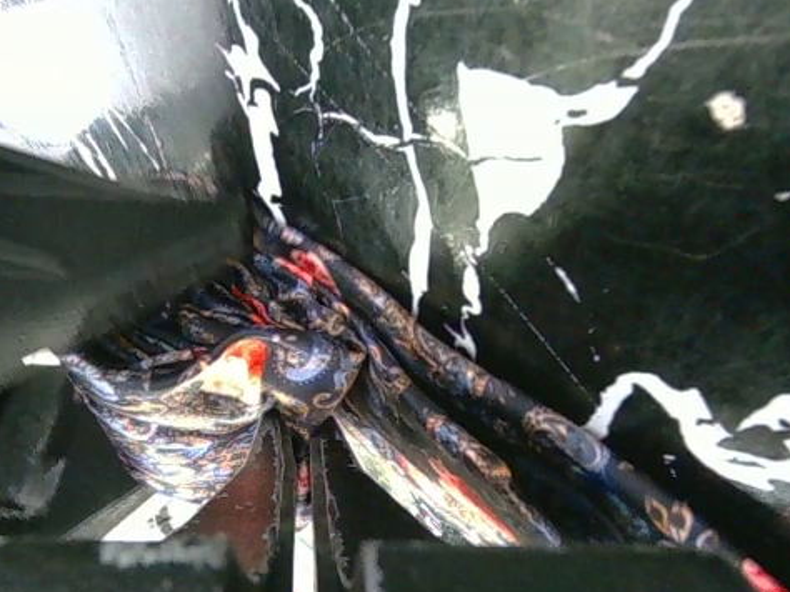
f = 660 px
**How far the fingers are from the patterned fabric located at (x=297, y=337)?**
Approximately 32 mm

